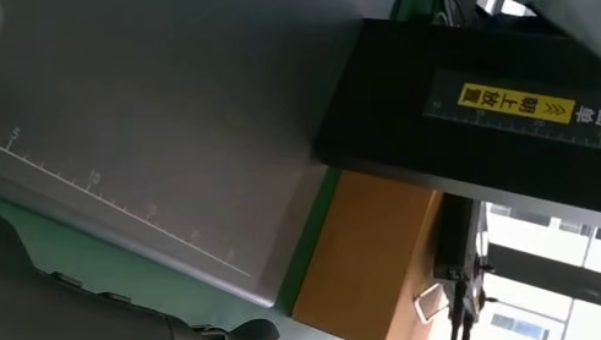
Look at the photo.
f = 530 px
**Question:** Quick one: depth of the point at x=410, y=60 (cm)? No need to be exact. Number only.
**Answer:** 51

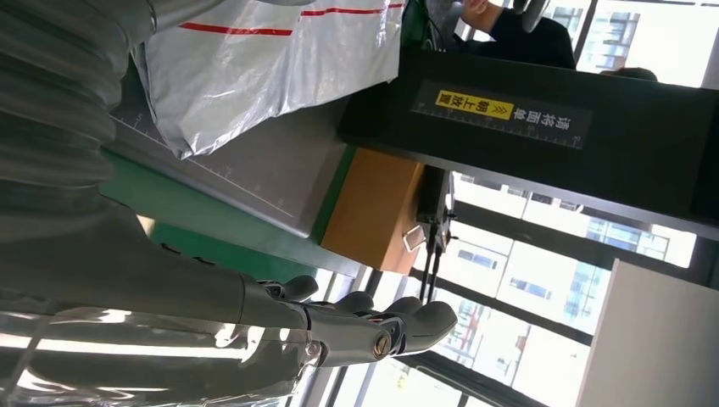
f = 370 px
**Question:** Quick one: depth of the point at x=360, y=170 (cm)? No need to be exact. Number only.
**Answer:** 64

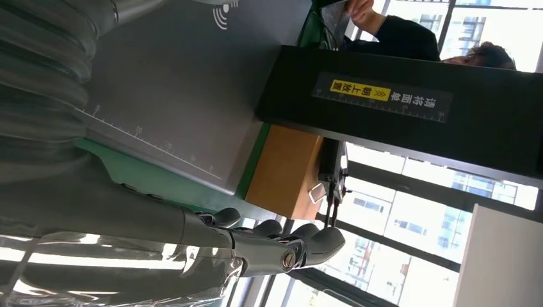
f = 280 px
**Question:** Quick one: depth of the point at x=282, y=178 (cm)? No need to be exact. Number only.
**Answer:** 60

